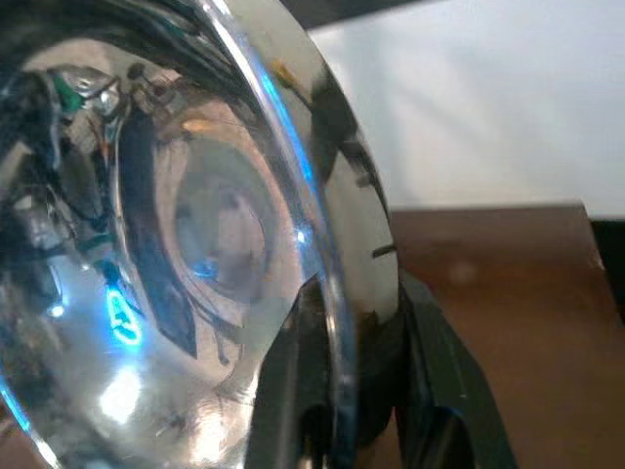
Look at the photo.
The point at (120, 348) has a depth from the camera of 6.6 inches.
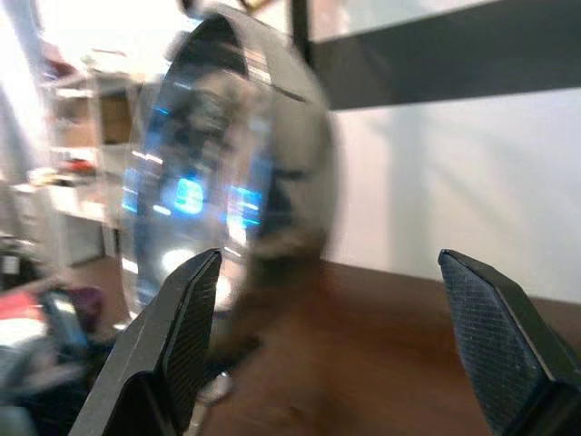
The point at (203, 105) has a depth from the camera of 9.9 inches.
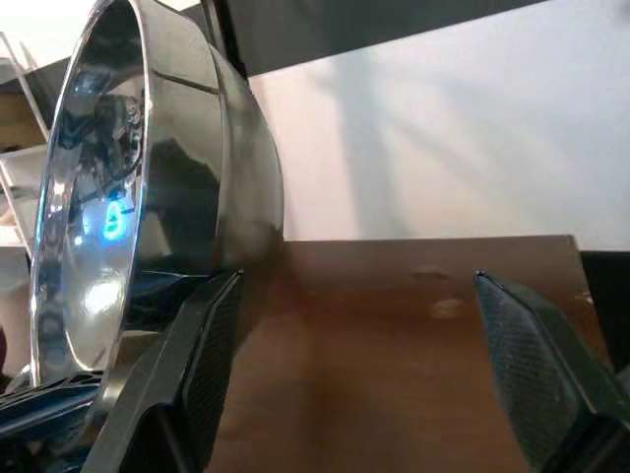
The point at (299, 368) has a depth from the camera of 15.0 inches.
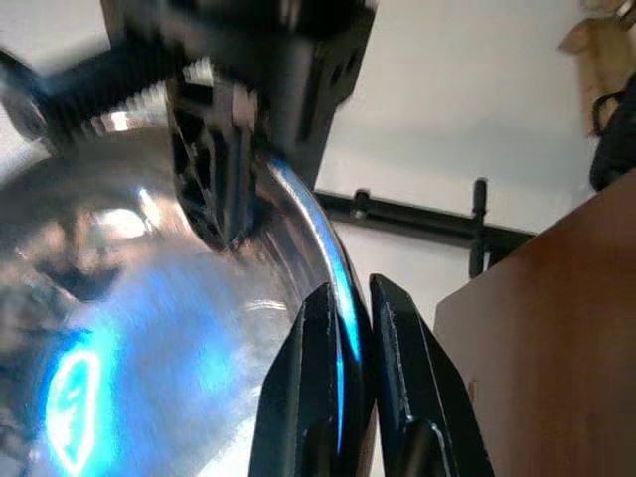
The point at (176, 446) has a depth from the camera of 5.2 inches.
